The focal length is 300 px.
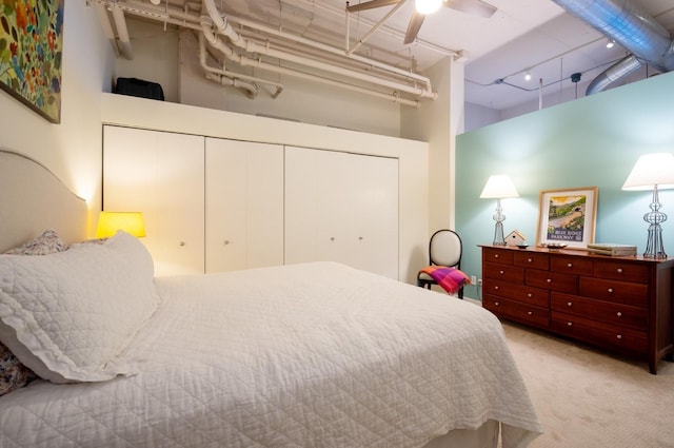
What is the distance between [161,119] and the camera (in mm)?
2736

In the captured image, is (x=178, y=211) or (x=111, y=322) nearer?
(x=111, y=322)

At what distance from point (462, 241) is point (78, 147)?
4122 mm

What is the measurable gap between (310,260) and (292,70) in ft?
7.52

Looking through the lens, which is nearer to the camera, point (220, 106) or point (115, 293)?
point (115, 293)

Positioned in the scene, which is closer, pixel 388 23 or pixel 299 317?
pixel 299 317

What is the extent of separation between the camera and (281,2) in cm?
298

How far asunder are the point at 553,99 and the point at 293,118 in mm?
4574

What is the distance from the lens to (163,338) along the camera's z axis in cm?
102

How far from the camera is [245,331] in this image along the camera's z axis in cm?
110

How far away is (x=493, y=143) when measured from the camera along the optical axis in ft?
12.0

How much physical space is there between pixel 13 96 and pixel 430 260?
3.94 meters

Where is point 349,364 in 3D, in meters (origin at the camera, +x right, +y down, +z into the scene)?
(0.04, 0.45, 0.95)

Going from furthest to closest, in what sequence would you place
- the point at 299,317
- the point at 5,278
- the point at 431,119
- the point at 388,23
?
the point at 431,119, the point at 388,23, the point at 299,317, the point at 5,278

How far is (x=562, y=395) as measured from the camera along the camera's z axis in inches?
73.8

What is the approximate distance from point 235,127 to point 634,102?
3.64 meters

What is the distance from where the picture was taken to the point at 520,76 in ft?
14.7

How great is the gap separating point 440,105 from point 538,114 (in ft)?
4.10

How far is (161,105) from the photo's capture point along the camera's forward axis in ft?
8.95

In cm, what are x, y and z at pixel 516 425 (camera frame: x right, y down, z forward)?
(74, 83, 122)

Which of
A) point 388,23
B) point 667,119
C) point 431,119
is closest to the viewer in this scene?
point 667,119

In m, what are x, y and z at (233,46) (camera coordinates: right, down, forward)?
(-1.20, -2.05, 3.42)

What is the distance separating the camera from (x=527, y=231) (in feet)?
10.9
